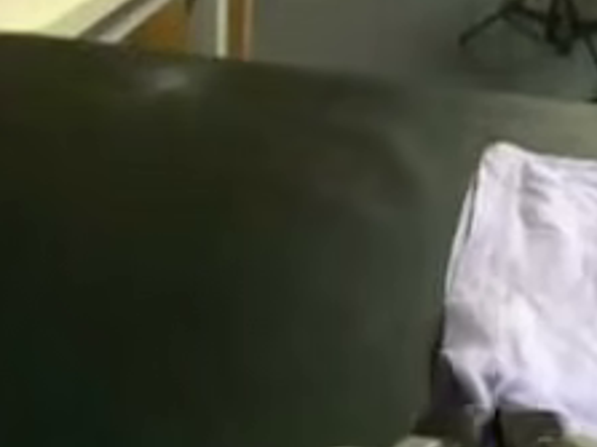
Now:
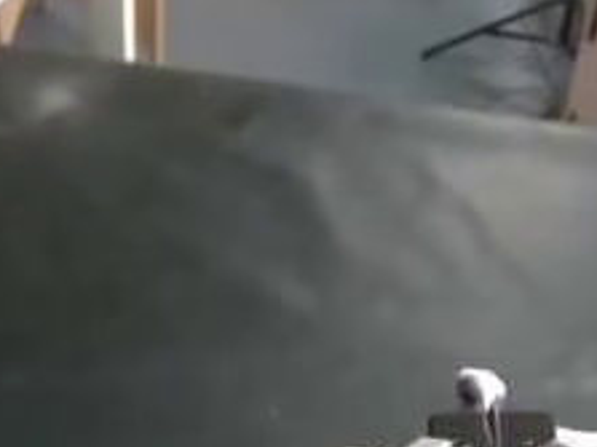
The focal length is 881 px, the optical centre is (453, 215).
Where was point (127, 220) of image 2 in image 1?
[232, 165]
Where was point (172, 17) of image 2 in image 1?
hidden
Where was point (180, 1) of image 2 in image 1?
hidden
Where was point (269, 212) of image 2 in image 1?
[356, 163]
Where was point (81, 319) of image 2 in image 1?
[194, 228]
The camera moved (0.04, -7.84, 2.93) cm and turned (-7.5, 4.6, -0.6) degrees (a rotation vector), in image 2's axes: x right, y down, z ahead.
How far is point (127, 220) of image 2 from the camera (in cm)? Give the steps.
In image 1: (232, 165)
Lens distortion: small
Corrected for the turn = (232, 165) rotated by (7.5, -4.6, 0.6) degrees = (152, 42)
Parallax in y = 42 - 220 = -178 px
Pixels from centre = 42 - 215 = -173 px
Depth = (focal length × move down - pixels from centre × move ahead) / parallax = (881 × (-7.84) - (-173) × 2.93) / (-178) = (-6907.04 - (-506.89)) / (-178) = -6400.15 / (-178) = 36.0 cm
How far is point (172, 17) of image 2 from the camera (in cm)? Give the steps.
In image 1: hidden, so can't triangulate
Depth by eye ≈ 235.9 cm
